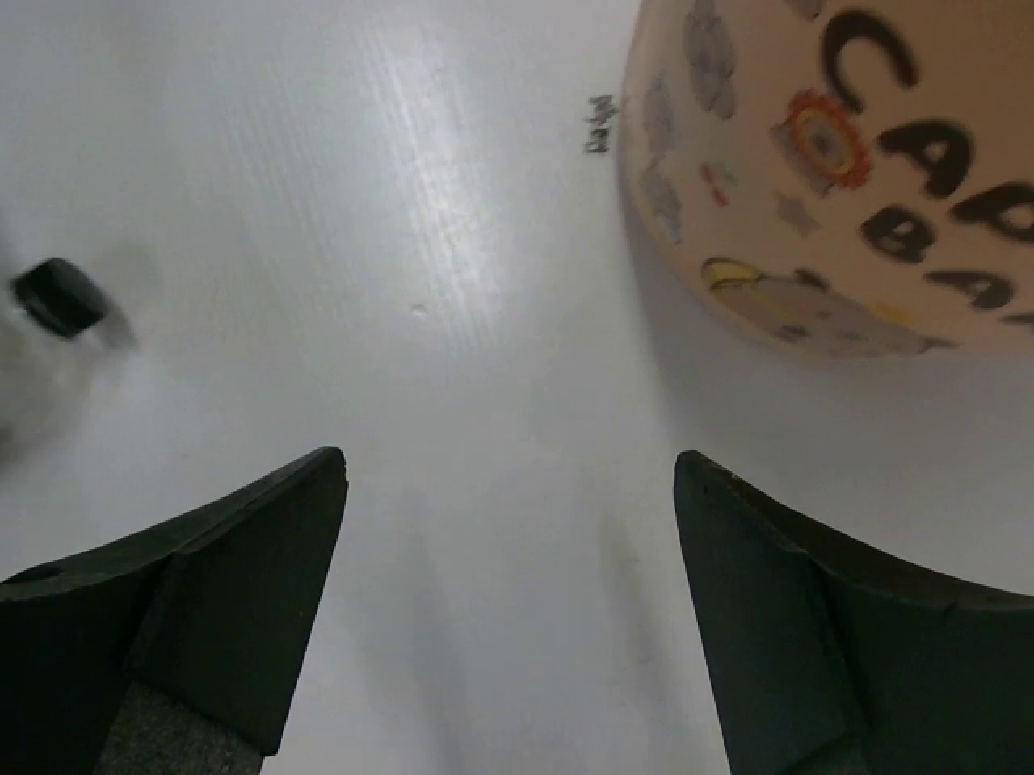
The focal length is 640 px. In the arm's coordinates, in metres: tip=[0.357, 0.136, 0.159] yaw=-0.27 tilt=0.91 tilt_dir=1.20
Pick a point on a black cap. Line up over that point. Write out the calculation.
Black cap: at (62, 299)
Where the gripper would land: (479, 435)
Offset right in the image: about -0.168 m
Offset up in the image: about 0.055 m
Image right, in the arm's axes = (cos(yaw), sin(yaw)) = (cos(-0.27), sin(-0.27)) = (0.964, -0.267)
Image up, in the arm's axes = (-sin(yaw), cos(yaw)) = (0.267, 0.964)
Move = offset right * image right + offset up * image up = -0.168 * (0.964, -0.267) + 0.055 * (0.267, 0.964) = (-0.147, 0.098) m
New position = tip + move = (0.357, 0.136) + (-0.147, 0.098) = (0.210, 0.234) m
Length of the move = sqrt((-0.147)^2 + 0.098^2) = 0.177 m
Lined up before the move (within 0.02 m)? 0.177 >= 0.02, so no
